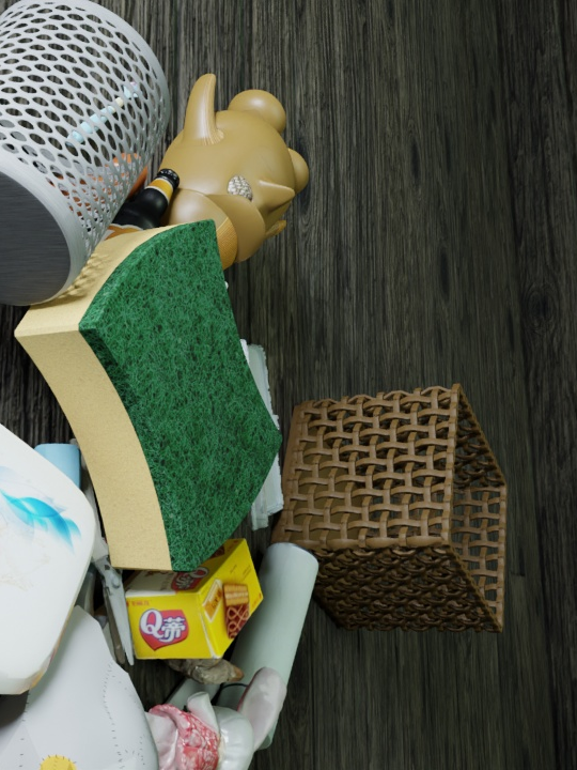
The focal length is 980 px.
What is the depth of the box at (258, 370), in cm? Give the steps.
Opposite edges: (257, 344), (267, 525)
Actual span across the view ≈ 20.5 cm
Span in the image = √((267 - 257)² + (525 - 344)²) = 181 px
Distance from the camera = focal length · actual span / span in the image = 980 · 20.5 / 181 = 111.0 cm
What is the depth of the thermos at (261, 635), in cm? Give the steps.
Opposite edges: (287, 543), (234, 707)
Actual span across the view ≈ 18.8 cm
Span in the image = √((287 - 234)² + (707 - 543)²) = 172 px
Distance from the camera = focal length · actual span / span in the image = 980 · 18.8 / 172 = 107.1 cm
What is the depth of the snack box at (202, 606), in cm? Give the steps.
Opposite edges: (125, 596), (263, 596)
Actual span across the view ≈ 12.0 cm
Span in the image = 263 - 125 = 138 px
Distance from the camera = focal length · actual span / span in the image = 980 · 12.0 / 138 = 85.2 cm
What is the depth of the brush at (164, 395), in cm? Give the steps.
Opposite edges: (102, 244), (202, 562)
Actual span across the view ≈ 27.4 cm
Span in the image = √((202 - 102)² + (562 - 244)²) = 333 px
Distance from the camera = focal length · actual span / span in the image = 980 · 27.4 / 333 = 80.6 cm
